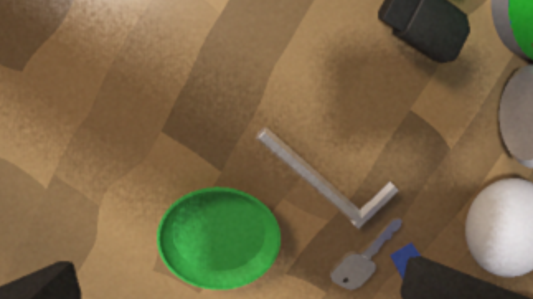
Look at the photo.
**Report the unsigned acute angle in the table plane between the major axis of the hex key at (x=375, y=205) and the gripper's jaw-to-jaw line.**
about 43 deg

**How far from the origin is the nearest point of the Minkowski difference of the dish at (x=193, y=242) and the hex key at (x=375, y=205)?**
about 21 mm

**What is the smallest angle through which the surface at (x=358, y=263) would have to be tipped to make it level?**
about 2 deg

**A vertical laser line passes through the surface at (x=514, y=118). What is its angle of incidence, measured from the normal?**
about 90 deg

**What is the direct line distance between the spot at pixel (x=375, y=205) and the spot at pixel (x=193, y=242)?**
about 99 mm

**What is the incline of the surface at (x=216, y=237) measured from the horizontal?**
about 0 deg

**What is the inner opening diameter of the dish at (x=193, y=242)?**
about 61 mm

